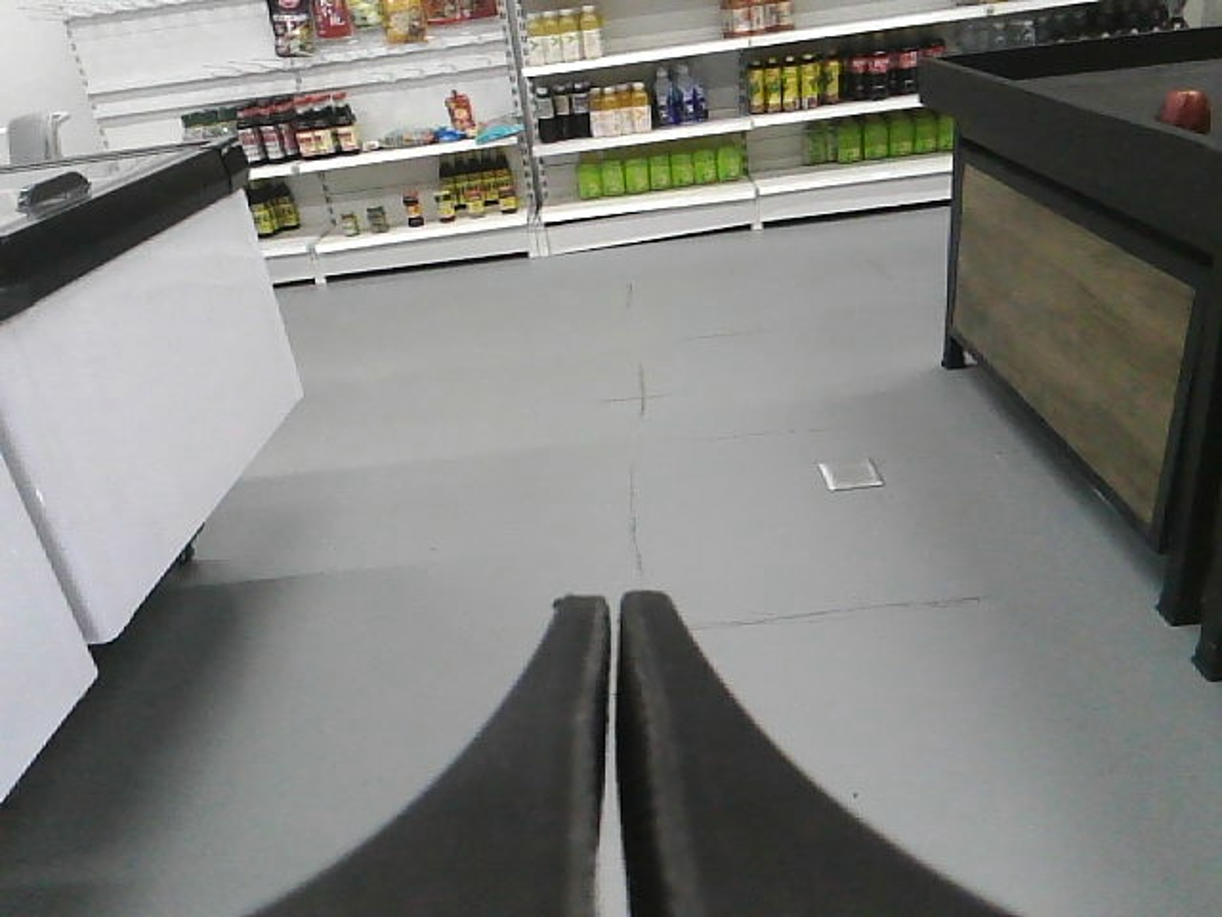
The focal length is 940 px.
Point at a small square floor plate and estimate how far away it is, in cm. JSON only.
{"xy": [842, 476], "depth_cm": 201.7}
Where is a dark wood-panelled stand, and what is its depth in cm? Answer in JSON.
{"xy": [1083, 300], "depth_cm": 165.0}
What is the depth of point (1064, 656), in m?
1.449
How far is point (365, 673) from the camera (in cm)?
162.4
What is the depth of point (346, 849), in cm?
129.2
